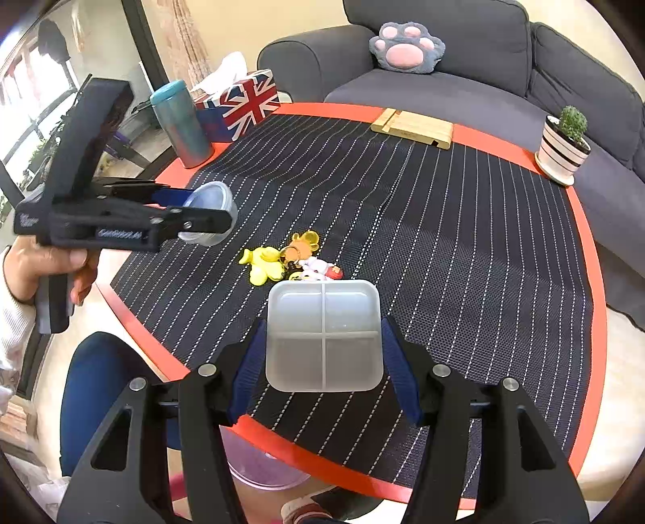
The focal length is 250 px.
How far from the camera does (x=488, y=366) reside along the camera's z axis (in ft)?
0.503

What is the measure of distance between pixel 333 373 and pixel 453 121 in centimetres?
57.5

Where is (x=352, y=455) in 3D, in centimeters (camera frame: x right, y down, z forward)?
(2.2, 13.7, 13.5)

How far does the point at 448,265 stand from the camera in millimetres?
207

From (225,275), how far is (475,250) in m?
0.249

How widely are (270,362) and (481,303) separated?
0.179 metres

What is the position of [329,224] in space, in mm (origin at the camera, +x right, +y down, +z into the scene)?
(7, -37, 246)

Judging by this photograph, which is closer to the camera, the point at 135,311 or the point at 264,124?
the point at 135,311

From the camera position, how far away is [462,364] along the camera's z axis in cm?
15.9

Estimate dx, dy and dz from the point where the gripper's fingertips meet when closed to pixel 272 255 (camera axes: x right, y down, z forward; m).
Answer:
(-0.044, -0.041, 0.080)

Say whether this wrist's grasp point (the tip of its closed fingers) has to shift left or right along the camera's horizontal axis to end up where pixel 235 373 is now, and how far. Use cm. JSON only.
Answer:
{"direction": "left", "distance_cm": 3.1}

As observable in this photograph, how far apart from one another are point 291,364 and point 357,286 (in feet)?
0.169

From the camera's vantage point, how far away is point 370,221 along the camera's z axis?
23.9 centimetres

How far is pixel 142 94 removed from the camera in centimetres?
171.7

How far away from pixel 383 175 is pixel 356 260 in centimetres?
12.9

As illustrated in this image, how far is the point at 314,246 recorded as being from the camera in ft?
0.745

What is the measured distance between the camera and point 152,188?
181 mm

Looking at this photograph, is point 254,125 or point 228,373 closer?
point 228,373

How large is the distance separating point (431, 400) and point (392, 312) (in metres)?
0.130

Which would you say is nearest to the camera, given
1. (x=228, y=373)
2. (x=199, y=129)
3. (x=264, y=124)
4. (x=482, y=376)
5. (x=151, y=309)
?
(x=228, y=373)

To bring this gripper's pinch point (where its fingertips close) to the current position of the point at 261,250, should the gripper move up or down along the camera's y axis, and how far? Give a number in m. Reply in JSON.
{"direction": "up", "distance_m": 0.046}

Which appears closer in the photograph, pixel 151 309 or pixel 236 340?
pixel 236 340

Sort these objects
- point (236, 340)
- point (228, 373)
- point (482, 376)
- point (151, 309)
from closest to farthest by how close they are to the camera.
point (228, 373)
point (482, 376)
point (236, 340)
point (151, 309)

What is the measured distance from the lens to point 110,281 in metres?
0.258

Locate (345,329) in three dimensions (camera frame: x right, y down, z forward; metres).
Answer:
(0.011, 0.033, 0.116)

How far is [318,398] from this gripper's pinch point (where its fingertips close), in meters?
0.073

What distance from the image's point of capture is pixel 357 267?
22.0 centimetres
